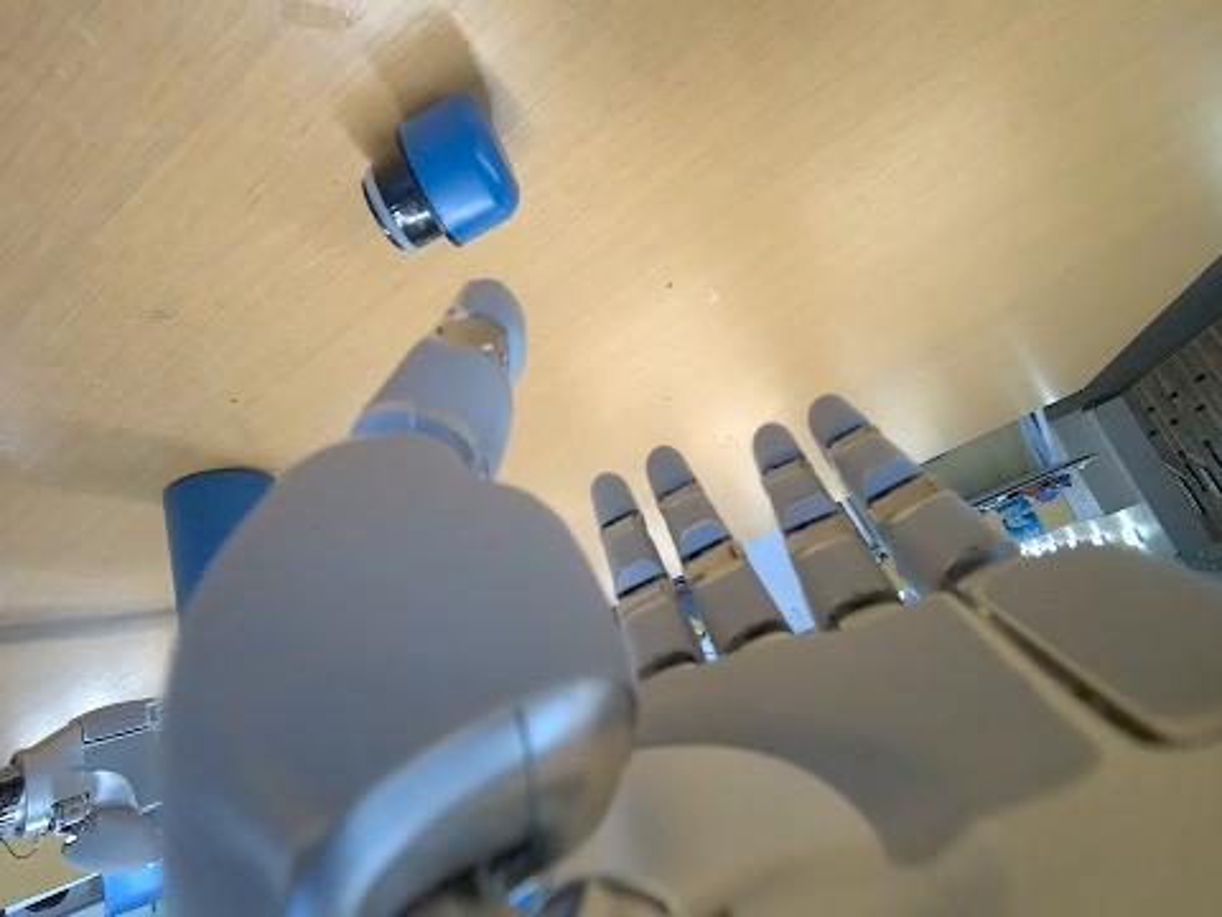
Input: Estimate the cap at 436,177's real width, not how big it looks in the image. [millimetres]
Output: 55
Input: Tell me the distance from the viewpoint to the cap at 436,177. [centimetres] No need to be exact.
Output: 21
